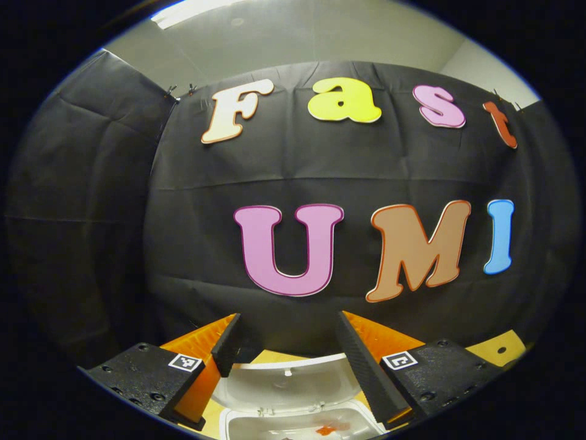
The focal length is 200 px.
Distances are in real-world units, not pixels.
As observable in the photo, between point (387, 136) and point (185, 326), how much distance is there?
3.474 ft

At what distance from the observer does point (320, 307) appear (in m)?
0.498

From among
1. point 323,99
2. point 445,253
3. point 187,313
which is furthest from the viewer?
point 187,313

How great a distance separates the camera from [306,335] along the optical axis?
518 mm

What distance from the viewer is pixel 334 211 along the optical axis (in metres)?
0.475

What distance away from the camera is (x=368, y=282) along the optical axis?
1.517 ft

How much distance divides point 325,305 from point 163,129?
99.6cm

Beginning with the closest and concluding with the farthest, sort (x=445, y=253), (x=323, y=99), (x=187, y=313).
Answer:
(x=445, y=253) < (x=323, y=99) < (x=187, y=313)

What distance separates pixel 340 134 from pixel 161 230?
27.96 inches

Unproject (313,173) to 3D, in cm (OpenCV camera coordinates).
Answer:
(5.4, -13.9, 49.8)

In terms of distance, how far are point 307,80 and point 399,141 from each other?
15.63 inches

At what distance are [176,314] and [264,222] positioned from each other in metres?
0.589

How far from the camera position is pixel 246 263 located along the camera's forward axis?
0.543 metres

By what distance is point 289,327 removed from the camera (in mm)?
527

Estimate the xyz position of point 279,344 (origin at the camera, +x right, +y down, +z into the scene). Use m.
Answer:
(-0.045, 0.500, 0.547)

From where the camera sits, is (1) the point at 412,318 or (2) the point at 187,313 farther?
(2) the point at 187,313

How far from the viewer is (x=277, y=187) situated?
518 mm

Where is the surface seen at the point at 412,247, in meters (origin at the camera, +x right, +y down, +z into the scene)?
(0.310, 0.081, 0.425)

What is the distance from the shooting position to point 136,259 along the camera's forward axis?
0.528 metres

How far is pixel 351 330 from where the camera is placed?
0.106m

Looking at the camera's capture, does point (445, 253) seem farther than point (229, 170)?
No

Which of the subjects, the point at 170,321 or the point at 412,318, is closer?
the point at 412,318

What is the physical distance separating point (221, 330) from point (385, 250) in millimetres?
433
